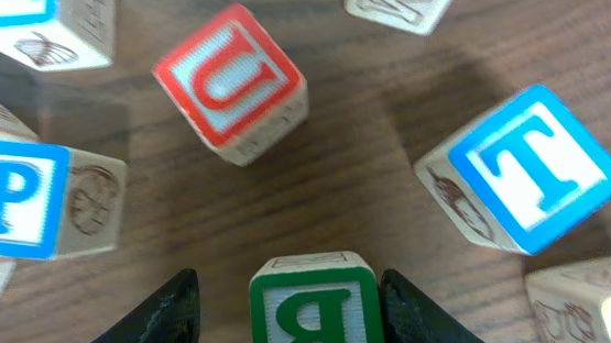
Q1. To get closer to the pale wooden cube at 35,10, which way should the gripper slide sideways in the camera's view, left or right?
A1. left

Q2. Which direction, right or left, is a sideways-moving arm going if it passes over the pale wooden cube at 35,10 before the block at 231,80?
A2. right

